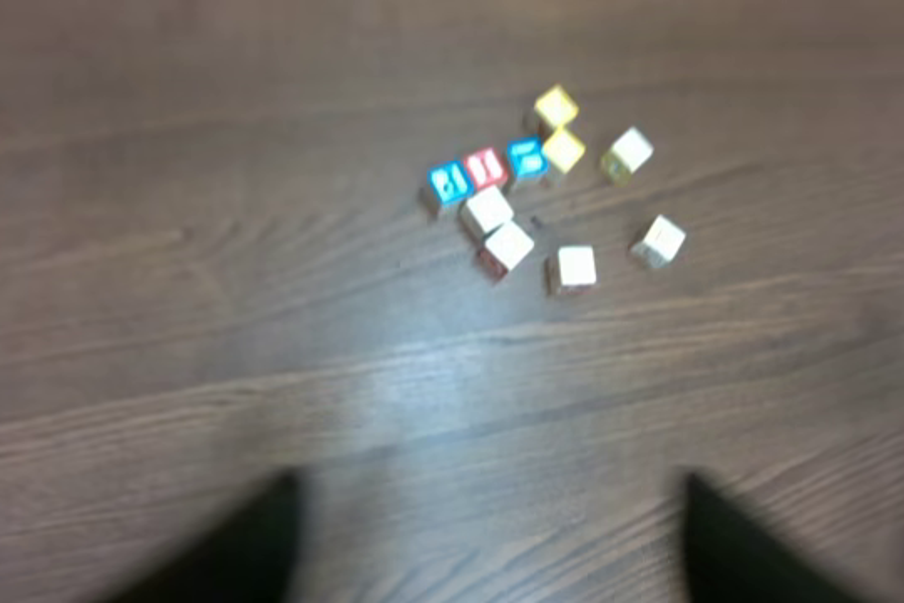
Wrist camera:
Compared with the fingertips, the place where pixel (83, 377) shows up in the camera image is higher.
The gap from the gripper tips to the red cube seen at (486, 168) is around 38.2 centimeters.
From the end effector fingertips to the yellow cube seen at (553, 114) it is 43.1 centimeters.
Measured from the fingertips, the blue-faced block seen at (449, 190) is 36.4 centimeters away.
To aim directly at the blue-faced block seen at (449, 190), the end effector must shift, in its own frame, down.
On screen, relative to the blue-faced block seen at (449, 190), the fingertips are lower.
